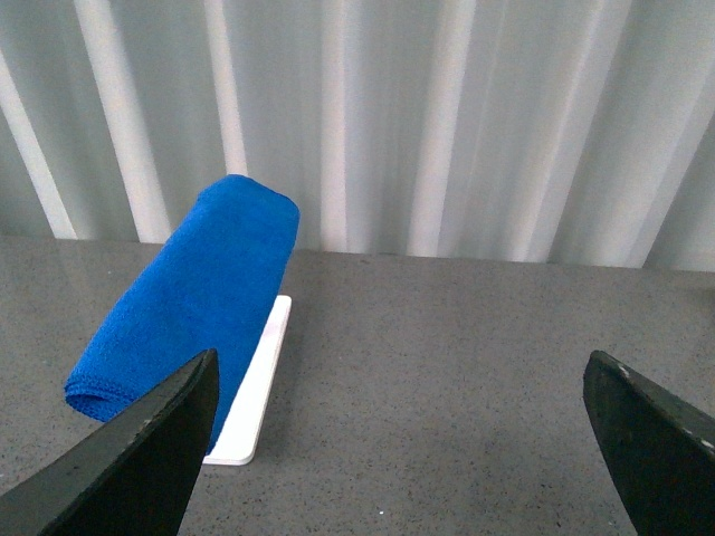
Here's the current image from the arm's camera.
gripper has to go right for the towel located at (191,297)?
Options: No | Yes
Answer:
No
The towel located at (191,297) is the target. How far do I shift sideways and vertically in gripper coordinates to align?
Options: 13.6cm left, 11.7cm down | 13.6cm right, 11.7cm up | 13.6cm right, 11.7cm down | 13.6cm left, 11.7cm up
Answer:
13.6cm left, 11.7cm down
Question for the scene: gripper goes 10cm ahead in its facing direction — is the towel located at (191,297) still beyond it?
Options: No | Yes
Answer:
Yes
